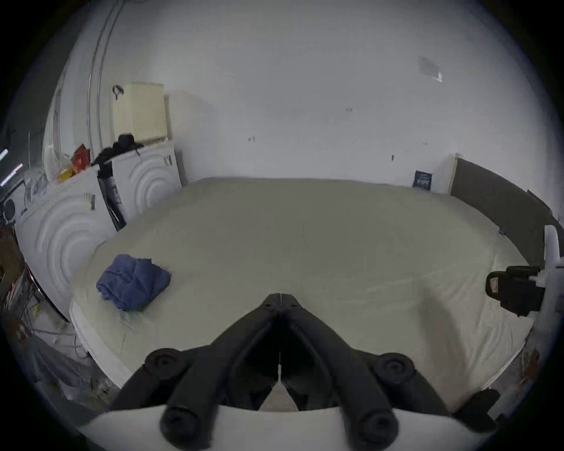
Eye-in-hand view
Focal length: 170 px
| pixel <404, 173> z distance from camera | 0.96 m |
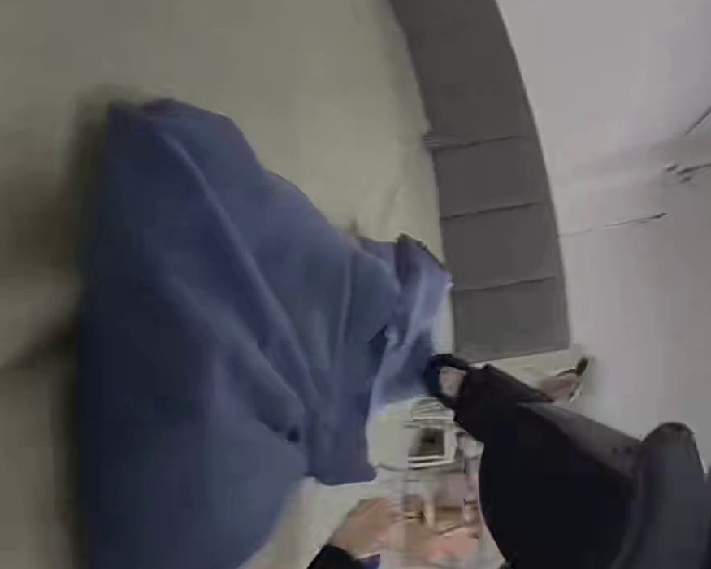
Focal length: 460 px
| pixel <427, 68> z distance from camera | 1.03 m |
